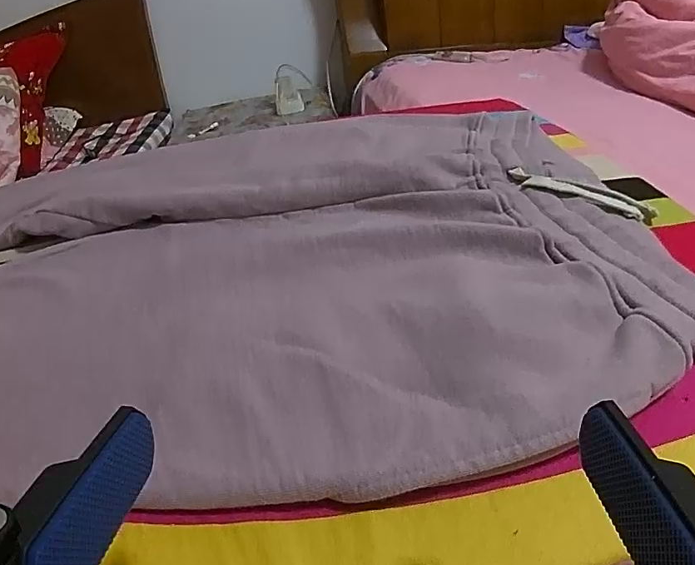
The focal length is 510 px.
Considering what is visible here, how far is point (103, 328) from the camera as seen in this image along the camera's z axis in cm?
29.6

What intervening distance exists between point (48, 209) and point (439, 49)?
131.7cm

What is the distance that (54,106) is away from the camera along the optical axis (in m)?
1.49

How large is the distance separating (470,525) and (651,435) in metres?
0.09

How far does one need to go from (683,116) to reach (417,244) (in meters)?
0.82

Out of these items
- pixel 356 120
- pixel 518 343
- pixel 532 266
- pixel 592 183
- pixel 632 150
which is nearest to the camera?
pixel 518 343

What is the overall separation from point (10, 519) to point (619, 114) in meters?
1.01

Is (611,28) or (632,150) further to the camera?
(611,28)

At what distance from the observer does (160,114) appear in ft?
5.01

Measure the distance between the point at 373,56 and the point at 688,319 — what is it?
142.3 cm

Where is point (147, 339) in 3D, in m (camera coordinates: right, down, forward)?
(-0.115, 0.033, 0.281)

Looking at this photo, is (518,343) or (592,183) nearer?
(518,343)

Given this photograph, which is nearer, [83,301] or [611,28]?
[83,301]

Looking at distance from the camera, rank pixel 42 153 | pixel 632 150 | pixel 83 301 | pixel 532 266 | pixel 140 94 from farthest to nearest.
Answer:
1. pixel 140 94
2. pixel 42 153
3. pixel 632 150
4. pixel 83 301
5. pixel 532 266

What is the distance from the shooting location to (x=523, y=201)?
1.106ft

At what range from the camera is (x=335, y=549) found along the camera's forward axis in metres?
0.17

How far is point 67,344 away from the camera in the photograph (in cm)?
28.6

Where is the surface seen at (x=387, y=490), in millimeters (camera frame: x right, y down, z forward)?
(14, 78, 181)

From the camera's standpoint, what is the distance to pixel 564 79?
1084 millimetres

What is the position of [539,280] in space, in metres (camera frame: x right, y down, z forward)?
(0.102, -0.001, 0.262)

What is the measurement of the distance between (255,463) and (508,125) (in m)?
0.43

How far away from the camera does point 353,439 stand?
0.664ft

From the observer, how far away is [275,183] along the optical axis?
39.8 cm
